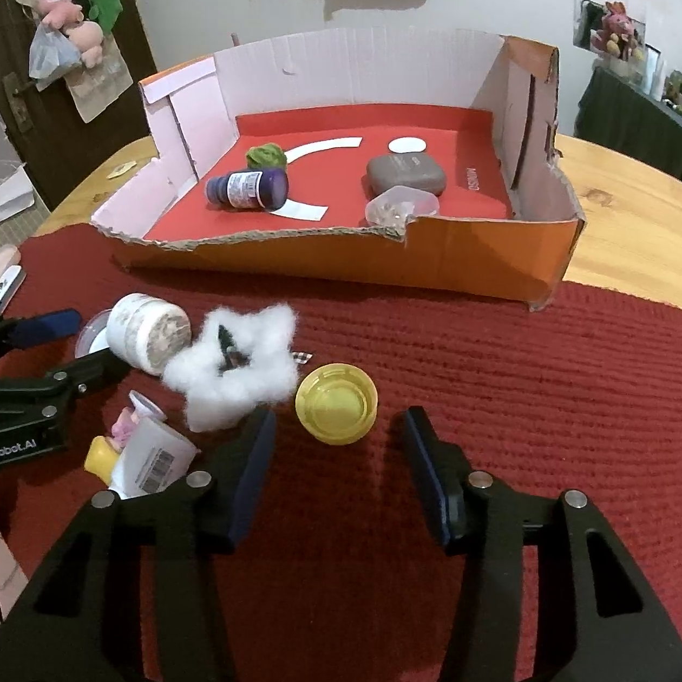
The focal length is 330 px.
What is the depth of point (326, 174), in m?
0.233
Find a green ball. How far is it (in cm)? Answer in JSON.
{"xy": [267, 155], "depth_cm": 20.9}
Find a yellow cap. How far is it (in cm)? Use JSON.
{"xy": [337, 411], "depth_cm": 12.2}
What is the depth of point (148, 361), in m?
0.130
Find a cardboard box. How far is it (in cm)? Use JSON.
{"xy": [448, 255], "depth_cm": 12.0}
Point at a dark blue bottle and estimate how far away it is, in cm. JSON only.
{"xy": [248, 189], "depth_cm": 19.6}
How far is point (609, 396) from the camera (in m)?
0.111
